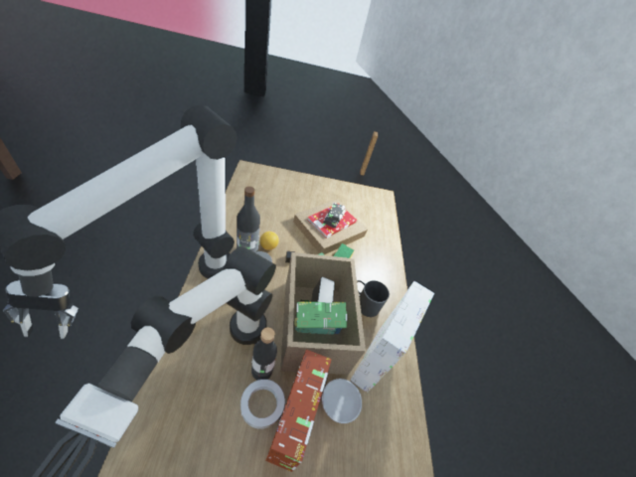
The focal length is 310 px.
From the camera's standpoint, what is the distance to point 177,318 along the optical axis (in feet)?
2.047

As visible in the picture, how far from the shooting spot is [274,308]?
1017mm

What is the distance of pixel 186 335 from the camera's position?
0.664 meters

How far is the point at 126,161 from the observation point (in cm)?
63.9

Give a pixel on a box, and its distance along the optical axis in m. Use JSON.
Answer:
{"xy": [321, 315], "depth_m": 0.813}

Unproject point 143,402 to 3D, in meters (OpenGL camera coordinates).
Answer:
(-0.433, -0.408, -0.776)

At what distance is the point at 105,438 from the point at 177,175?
87.12 inches

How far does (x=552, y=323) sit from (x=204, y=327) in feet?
7.554

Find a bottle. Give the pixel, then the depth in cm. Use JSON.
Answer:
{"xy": [264, 356], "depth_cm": 75.1}

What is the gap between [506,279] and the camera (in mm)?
2336

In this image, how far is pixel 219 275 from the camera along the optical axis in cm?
69.0

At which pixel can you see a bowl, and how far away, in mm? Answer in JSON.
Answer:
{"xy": [342, 400], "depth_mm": 862}

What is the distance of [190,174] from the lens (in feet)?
8.073

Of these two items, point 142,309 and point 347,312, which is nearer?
point 142,309

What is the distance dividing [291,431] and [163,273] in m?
1.466

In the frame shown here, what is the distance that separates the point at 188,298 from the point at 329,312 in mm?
349

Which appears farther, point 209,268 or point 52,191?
point 52,191

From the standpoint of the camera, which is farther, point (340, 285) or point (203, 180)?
point (340, 285)

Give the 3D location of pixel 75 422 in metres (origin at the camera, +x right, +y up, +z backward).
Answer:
(-0.386, -0.293, -0.496)

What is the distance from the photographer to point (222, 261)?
1027 millimetres
